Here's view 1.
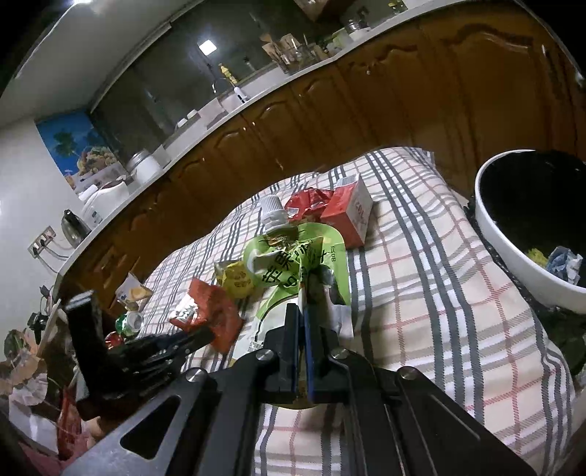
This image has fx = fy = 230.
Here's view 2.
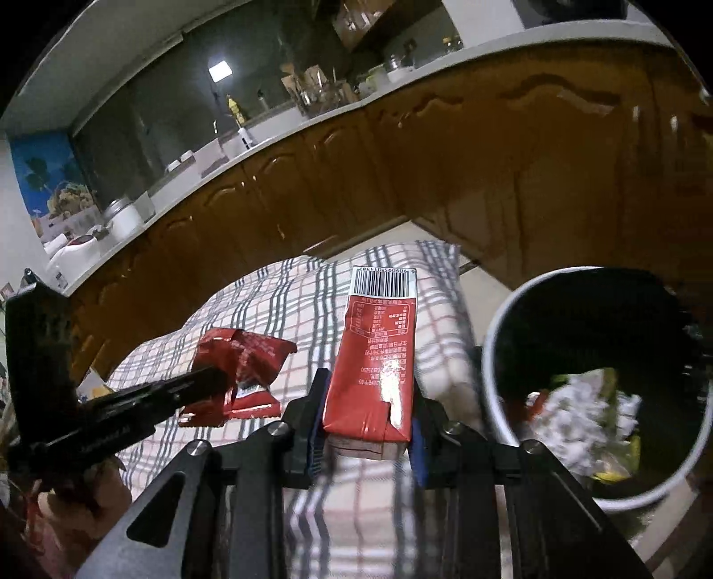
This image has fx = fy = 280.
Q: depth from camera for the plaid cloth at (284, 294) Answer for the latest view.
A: 40.4 centimeters
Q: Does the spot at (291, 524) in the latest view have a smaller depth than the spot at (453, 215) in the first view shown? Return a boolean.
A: true
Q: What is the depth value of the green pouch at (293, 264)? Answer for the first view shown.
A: 14.2 centimeters
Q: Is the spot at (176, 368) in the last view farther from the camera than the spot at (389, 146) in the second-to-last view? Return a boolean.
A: false
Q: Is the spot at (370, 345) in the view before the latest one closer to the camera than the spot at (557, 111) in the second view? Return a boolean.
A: true
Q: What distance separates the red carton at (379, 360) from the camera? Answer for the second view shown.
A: 10.2 centimeters
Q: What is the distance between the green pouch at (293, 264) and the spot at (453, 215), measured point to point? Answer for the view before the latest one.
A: 15.9 centimeters
